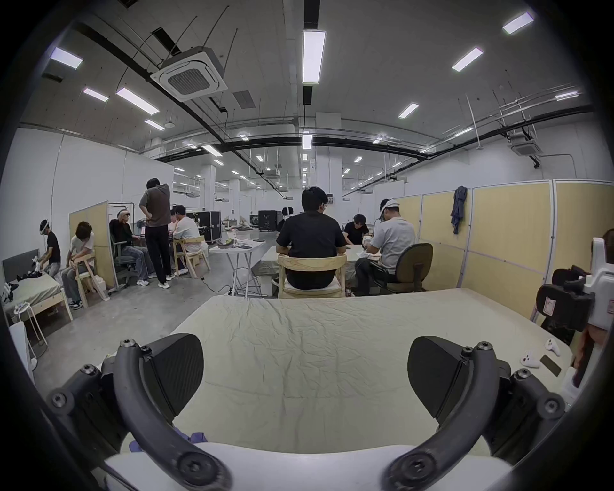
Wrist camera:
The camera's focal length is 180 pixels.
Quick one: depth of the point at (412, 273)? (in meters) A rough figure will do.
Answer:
1.39 meters
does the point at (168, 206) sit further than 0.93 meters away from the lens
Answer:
Yes
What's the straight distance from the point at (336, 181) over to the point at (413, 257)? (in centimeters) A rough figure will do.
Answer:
573 centimeters
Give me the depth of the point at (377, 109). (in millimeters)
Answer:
5326 millimeters
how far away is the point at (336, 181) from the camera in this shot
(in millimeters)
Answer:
6479 millimeters
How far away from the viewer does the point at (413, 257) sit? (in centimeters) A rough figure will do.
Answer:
134 centimeters
